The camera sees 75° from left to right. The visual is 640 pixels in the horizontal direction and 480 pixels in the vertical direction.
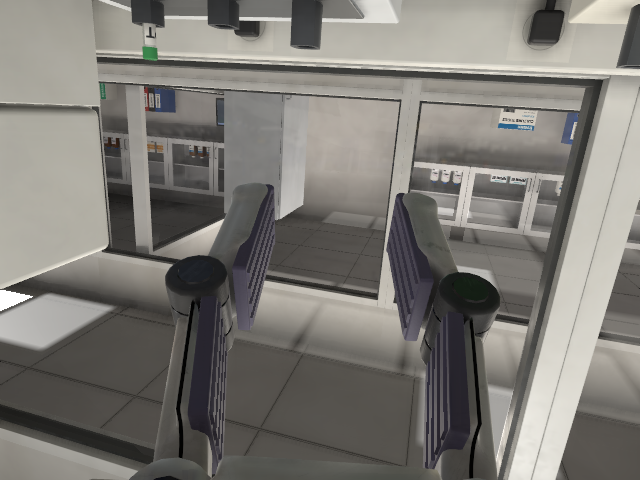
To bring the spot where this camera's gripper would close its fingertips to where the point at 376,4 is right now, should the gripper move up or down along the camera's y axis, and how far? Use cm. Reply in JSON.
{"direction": "up", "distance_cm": 20.7}

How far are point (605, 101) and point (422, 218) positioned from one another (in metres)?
0.641

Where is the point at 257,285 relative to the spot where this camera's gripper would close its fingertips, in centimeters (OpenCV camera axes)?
(-2.2, 1.3, -1.5)

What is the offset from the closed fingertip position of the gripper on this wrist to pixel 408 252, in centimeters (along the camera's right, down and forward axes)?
(2.1, 0.3, -1.9)

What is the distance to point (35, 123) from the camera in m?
0.586

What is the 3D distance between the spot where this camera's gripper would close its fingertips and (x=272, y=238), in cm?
2.3

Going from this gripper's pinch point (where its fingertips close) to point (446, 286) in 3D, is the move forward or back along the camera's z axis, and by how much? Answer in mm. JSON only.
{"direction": "back", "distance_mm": 34}

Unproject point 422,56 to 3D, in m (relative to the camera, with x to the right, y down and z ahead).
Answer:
(0.147, -0.264, 0.600)

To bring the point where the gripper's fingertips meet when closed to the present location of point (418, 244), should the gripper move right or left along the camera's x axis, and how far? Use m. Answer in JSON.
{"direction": "right", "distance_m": 0.024}

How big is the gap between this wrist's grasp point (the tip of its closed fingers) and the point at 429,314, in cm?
4.1

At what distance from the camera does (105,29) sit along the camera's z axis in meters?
0.718

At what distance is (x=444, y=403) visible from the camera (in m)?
0.080

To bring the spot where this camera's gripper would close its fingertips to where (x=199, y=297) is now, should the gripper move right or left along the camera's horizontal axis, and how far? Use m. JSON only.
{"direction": "left", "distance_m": 0.032}

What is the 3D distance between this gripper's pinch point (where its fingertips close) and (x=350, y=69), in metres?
0.643

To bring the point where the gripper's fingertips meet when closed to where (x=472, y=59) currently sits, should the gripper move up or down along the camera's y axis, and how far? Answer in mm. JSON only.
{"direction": "up", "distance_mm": 253}

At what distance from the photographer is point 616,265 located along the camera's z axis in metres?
0.658

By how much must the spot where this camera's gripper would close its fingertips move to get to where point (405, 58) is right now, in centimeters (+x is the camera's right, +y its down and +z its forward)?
(12.0, -26.4, 47.0)

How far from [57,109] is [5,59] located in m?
0.095

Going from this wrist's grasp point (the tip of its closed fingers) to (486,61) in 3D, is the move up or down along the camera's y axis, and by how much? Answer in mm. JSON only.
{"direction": "up", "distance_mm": 249}

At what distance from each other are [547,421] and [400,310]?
0.806 metres
